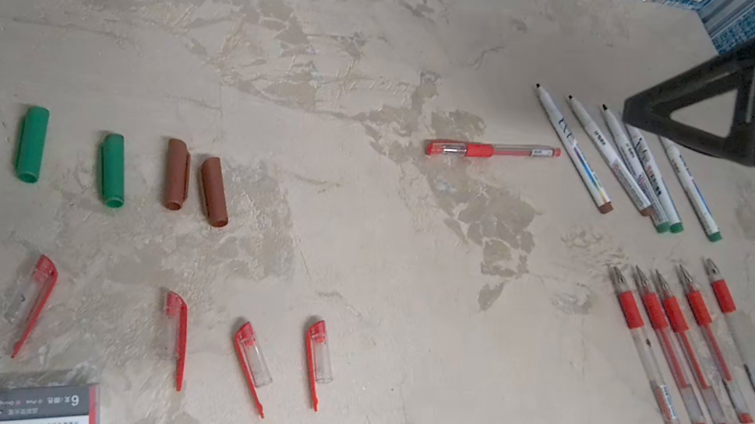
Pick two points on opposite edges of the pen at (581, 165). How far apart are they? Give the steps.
Real size ≈ 13.3 cm
Endpoints: (536, 85), (608, 212)
Size in the image = sqrt((608 - 536)^2 + (212 - 85)^2) = 146 px
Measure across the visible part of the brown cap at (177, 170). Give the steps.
Real size ≈ 4.5 cm
Endpoints: (175, 209), (179, 139)
Size in the image = sqrt((179 - 175)^2 + (209 - 139)^2) = 70 px
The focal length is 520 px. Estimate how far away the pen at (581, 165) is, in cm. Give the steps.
Distance = focal length * real size / size in the image = 520 * 13.3 / 146 = 47.4 cm
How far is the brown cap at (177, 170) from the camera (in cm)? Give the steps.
Distance = focal length * real size / size in the image = 520 * 4.5 / 70 = 33.4 cm
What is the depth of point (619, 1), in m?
0.64
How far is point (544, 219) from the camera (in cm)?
44.3
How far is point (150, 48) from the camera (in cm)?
35.4
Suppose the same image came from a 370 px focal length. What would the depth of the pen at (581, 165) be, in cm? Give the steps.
Distance = focal length * real size / size in the image = 370 * 13.3 / 146 = 33.7 cm
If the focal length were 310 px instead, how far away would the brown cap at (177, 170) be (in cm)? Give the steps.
Distance = focal length * real size / size in the image = 310 * 4.5 / 70 = 19.9 cm
